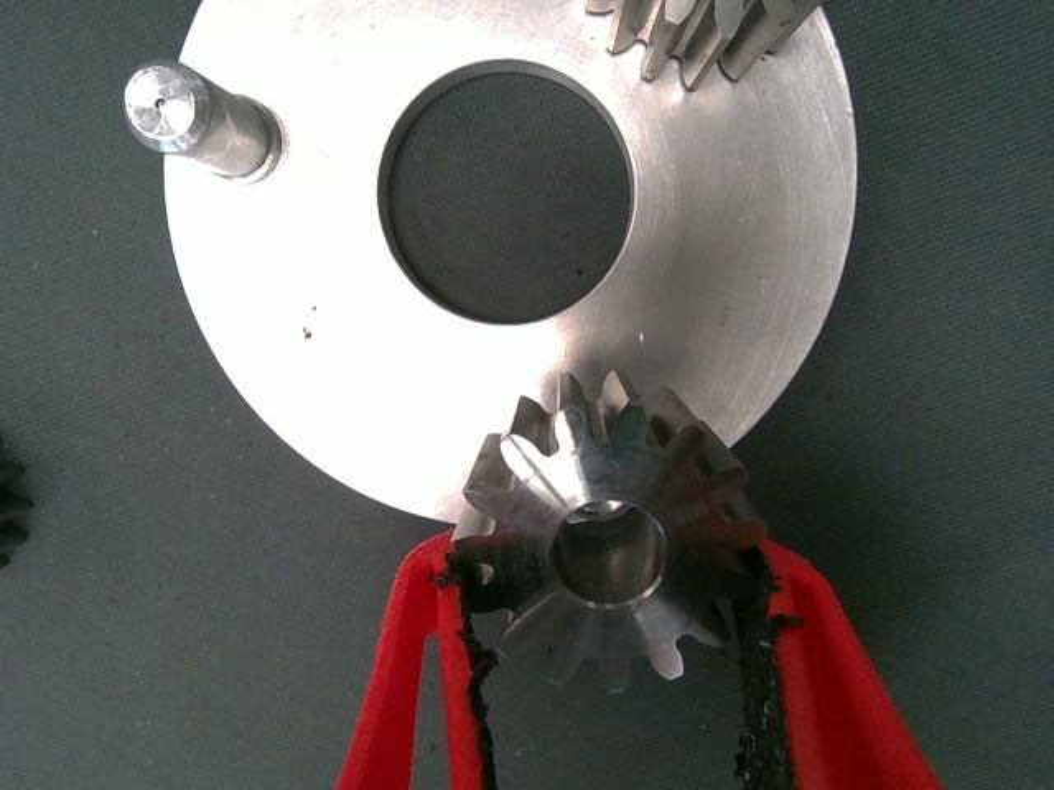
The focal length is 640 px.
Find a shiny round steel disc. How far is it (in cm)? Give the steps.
Location: (379, 382)
Endpoints: (178, 260), (844, 260)
Size in the image = 844 − 178 = 666 px
Real size ≈ 13.5 cm
Distance from the camera = focal length × real size ÷ size in the image = 640 × 13.5 ÷ 666 = 13.0 cm
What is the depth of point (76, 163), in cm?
13.1
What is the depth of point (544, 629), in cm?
8.6
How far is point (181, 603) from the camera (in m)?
0.147
